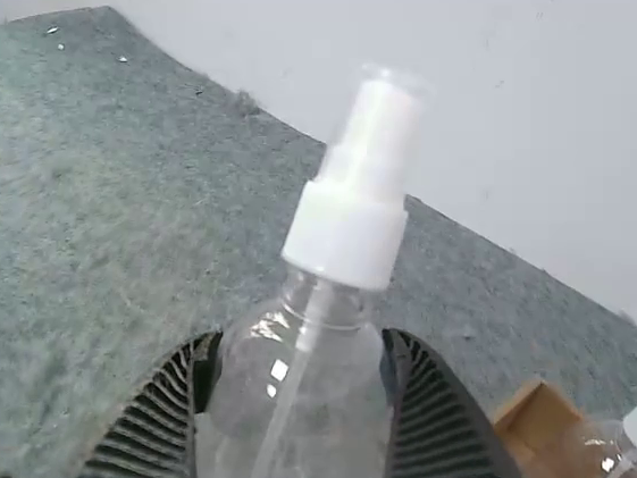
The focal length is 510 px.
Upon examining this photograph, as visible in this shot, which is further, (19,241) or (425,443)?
(19,241)

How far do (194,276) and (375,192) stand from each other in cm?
32.5

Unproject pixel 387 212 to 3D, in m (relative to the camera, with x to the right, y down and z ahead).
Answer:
(0.015, -0.006, 0.110)

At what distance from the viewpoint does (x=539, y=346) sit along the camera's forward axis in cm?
46.1

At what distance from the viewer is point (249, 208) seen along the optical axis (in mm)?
487

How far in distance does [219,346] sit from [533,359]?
398 millimetres

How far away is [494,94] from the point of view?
507mm

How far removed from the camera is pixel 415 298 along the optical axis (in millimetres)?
471

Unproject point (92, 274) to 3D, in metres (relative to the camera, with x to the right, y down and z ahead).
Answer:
(-0.171, 0.027, 0.390)

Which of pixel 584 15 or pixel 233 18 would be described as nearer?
pixel 584 15

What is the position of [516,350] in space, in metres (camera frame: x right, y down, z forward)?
(0.175, 0.098, 0.452)

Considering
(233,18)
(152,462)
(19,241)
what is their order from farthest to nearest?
1. (233,18)
2. (19,241)
3. (152,462)

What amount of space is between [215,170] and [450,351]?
282mm

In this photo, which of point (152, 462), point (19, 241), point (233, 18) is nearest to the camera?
point (152, 462)

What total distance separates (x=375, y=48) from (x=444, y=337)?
31.1 centimetres

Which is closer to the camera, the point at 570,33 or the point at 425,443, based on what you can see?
the point at 425,443

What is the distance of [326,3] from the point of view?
0.552m

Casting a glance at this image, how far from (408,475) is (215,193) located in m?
0.428

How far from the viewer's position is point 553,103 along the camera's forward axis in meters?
0.482

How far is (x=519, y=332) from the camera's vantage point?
0.467 metres

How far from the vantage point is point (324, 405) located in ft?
0.392

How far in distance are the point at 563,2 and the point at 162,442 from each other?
496 millimetres

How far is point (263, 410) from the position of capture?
118 mm
